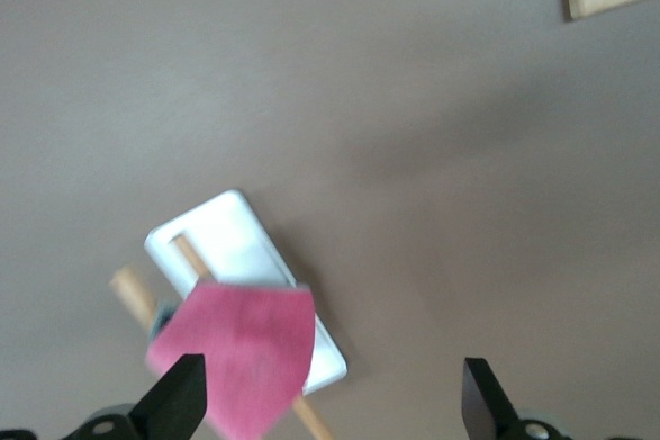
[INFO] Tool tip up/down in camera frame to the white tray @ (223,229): up
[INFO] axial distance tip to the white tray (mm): 272
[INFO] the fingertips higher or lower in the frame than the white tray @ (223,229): lower
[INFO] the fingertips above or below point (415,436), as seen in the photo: above
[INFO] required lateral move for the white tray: left
